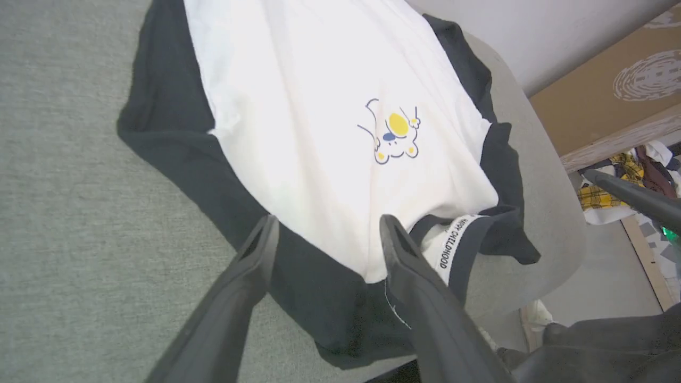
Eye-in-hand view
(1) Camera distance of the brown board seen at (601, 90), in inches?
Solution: Somewhere near 28.2 in.
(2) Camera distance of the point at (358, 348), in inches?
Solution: Somewhere near 6.1 in.
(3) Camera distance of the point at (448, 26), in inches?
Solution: Somewhere near 14.5 in.
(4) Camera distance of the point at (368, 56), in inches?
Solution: Somewhere near 10.1 in.
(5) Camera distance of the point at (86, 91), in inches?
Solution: Somewhere near 5.3 in.
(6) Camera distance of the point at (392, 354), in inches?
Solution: Somewhere near 6.0 in.
